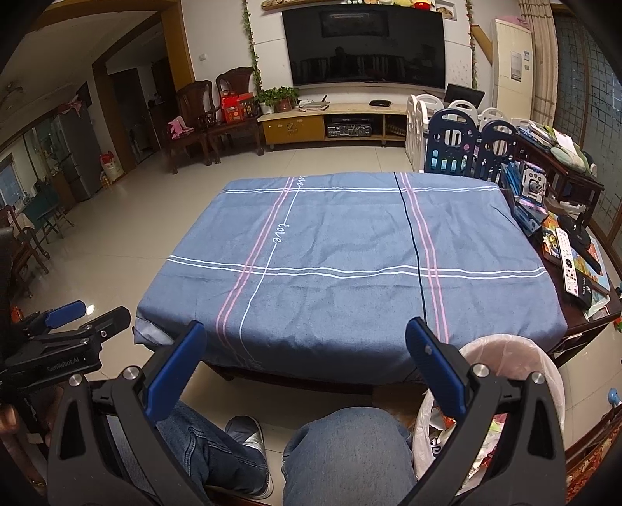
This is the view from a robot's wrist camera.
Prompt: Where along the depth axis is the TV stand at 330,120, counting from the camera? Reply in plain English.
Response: Roughly 2075 millimeters.

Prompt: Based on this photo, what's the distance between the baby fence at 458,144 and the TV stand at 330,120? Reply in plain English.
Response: 1282 millimeters or so.

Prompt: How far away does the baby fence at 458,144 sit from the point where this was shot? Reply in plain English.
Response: About 1220 millimeters.

